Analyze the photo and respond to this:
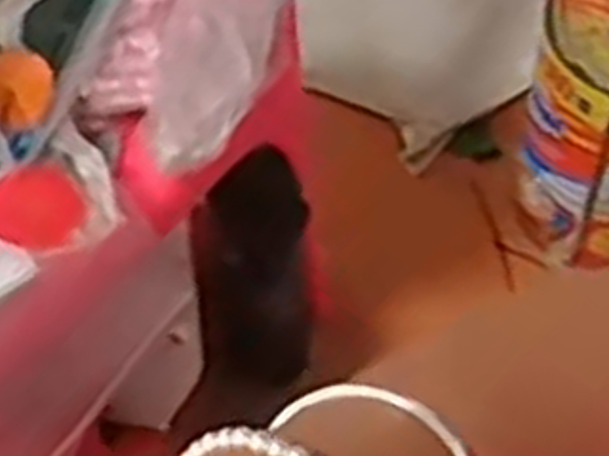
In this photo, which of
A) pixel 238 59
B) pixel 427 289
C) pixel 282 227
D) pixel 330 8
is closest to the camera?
pixel 238 59

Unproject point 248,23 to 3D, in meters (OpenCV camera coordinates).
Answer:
(-0.030, -0.109, 0.746)

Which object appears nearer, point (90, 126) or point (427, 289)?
point (90, 126)

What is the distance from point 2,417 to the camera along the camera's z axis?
0.721 metres

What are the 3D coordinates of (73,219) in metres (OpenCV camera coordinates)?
(-0.118, -0.004, 0.712)

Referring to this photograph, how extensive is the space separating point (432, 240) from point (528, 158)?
0.108m

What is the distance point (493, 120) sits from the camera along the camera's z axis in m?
1.138

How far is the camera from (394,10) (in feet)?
3.897

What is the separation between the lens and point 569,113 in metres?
0.970

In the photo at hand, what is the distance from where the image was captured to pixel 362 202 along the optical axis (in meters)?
1.125

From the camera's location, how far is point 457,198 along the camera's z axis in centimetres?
111.5

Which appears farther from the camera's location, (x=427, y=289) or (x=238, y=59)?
(x=427, y=289)

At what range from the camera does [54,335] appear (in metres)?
0.722

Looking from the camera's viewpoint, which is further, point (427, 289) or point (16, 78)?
point (427, 289)

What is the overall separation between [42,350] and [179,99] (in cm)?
14.9

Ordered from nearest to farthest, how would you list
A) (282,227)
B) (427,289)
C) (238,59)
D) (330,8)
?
(238,59) < (282,227) < (427,289) < (330,8)

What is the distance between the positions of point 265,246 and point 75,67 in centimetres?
20.5

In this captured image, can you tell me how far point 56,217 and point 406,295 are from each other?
1.463 feet

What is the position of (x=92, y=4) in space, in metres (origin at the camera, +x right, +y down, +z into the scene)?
(-0.116, -0.122, 0.761)

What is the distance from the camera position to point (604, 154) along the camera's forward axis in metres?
0.972

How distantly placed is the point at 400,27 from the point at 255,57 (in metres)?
0.470

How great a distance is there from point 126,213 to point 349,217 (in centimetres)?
42.4

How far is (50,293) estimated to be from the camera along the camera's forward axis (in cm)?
70.9
